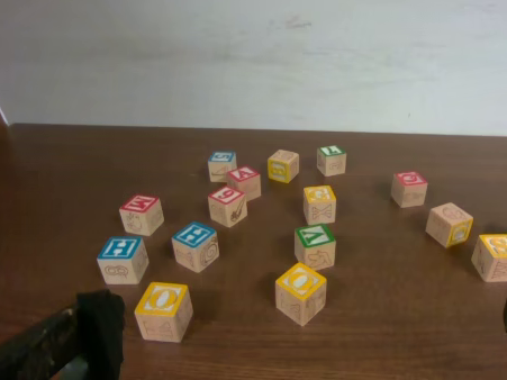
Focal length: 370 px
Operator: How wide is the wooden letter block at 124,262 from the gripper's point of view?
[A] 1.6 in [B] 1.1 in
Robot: [A]
